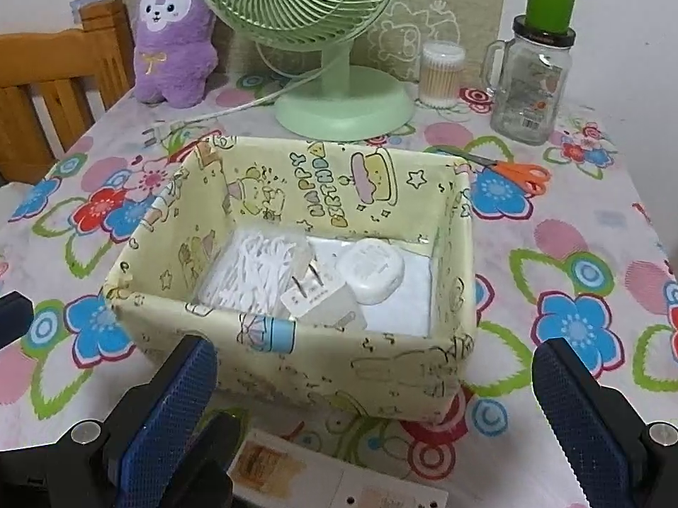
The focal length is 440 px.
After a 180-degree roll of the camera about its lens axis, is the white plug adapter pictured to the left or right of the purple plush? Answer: left
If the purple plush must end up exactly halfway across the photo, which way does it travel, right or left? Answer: right
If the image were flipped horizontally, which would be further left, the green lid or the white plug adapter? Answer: the green lid
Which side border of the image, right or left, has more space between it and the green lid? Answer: left
